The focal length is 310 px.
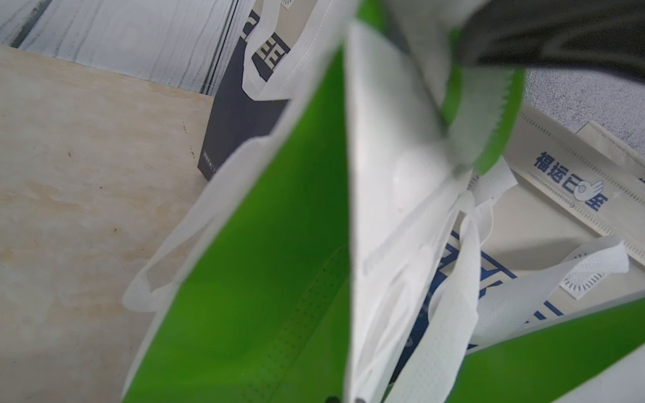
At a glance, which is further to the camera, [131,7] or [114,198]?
[131,7]

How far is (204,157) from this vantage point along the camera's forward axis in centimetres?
36.4

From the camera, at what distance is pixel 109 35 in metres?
0.433

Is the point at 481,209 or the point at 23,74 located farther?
the point at 23,74

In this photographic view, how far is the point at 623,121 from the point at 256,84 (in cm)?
74.8

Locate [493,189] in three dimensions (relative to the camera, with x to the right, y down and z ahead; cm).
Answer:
(10.8, -0.6, 18.9)

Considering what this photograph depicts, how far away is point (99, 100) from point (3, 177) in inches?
5.78

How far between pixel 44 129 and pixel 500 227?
424 mm

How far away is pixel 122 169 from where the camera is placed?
33.5 cm

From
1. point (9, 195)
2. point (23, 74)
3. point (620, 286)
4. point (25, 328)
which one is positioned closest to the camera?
point (620, 286)

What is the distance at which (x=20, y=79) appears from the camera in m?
0.360

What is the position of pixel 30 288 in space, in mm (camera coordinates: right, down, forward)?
(-210, 60, 226)

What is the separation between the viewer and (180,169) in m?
0.371

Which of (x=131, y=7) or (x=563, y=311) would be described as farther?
(x=131, y=7)

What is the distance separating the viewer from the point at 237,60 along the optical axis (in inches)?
11.72

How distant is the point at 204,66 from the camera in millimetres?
502

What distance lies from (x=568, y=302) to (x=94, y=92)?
517 mm

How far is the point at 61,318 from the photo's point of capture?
221mm

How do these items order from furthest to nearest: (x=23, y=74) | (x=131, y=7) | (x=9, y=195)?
(x=131, y=7) > (x=23, y=74) > (x=9, y=195)

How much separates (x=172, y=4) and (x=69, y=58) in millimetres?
144

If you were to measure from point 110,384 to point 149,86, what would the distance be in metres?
0.371

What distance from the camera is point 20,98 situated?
1.120 feet

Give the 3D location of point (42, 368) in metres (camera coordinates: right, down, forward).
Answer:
(-0.181, 0.102, 0.198)
